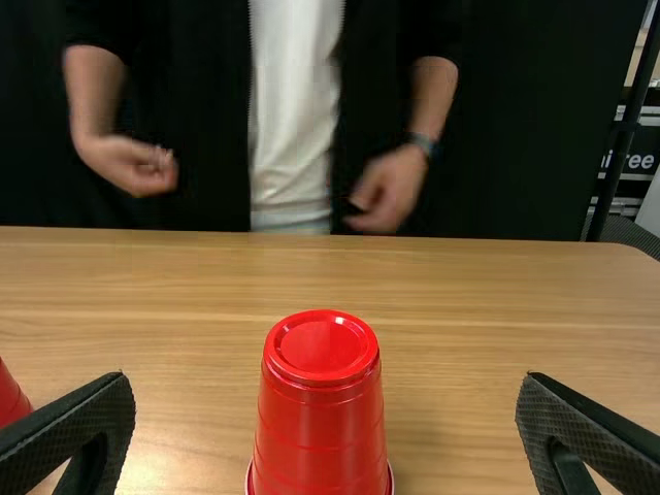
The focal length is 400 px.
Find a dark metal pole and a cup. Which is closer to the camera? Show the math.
Dark metal pole: pixel (629, 112), depth ≈ 81.1 cm
Cup: pixel (320, 440), depth ≈ 20.2 cm
Compare the depths: 20.2 < 81.1
Closer: cup
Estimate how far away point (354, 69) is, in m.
0.591
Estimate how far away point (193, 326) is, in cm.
42.0
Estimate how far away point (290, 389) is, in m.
0.197
